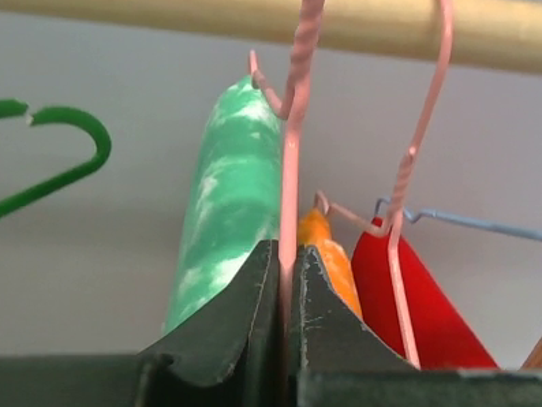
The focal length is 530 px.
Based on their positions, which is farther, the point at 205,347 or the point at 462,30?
the point at 462,30

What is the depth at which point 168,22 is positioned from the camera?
0.600 feet

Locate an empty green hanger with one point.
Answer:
(10, 204)

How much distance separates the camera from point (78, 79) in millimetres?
423

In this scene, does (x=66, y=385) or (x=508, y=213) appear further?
(x=508, y=213)

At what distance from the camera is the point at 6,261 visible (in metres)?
0.550

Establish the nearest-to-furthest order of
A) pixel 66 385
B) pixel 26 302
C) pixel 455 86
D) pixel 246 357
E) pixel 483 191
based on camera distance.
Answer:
1. pixel 66 385
2. pixel 246 357
3. pixel 455 86
4. pixel 483 191
5. pixel 26 302

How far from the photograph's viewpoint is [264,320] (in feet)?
0.305

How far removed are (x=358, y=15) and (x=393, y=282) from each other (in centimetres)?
23.9

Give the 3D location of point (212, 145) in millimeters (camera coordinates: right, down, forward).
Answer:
(-31, -31, 287)

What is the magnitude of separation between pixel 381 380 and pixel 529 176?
1.630 ft

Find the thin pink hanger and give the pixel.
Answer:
[296,107]

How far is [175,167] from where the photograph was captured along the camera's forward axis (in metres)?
0.474

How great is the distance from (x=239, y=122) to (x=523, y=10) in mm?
157

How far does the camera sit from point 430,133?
0.445m

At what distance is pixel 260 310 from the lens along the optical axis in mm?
97

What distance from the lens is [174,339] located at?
0.282 feet

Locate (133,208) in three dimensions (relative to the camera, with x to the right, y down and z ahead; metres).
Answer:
(-0.126, 0.004, 0.504)

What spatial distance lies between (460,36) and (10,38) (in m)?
0.347
